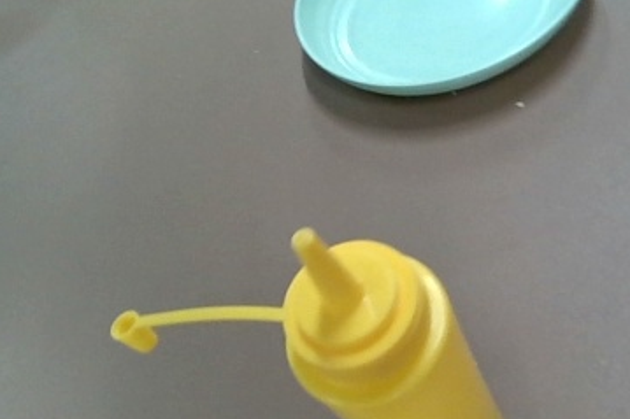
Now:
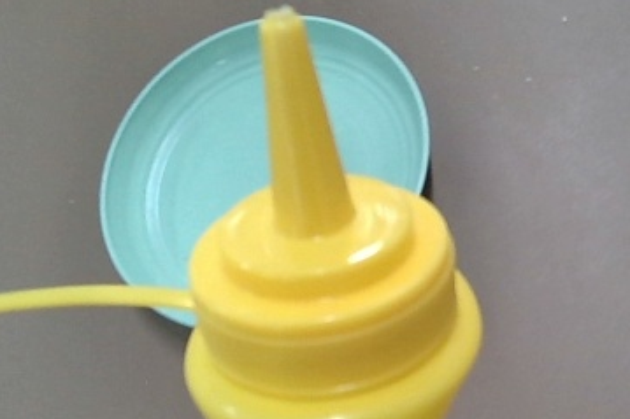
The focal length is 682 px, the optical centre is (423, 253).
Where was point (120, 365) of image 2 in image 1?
[313, 157]
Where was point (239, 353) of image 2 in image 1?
moved
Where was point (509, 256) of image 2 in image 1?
out of view
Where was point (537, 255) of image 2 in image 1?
out of view
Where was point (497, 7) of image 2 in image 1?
out of view
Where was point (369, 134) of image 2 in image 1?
out of view
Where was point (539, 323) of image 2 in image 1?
out of view
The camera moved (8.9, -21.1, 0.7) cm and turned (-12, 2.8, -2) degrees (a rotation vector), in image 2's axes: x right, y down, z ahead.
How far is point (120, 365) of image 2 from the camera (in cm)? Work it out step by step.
Same point in image 1: (313, 157)
Lens distortion: small
Corrected for the turn = (313, 157) rotated by (12, -2.8, 2) degrees = (278, -2)
Disparity in y = -2 - 365 = -367 px
Pixels from centre = -2 - 253 = -255 px
Depth = (focal length * move down - pixels from centre * move ahead) / disparity = (682 * (-21.1) - (-255) * 0.7) / (-367) = (-14390.2 - (-178.5)) / (-367) = -14211.7 / (-367) = 38.7 cm
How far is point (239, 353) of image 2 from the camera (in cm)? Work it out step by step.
Same point in image 1: it moved, so can't triangulate
Estimated depth: about 9.3 cm
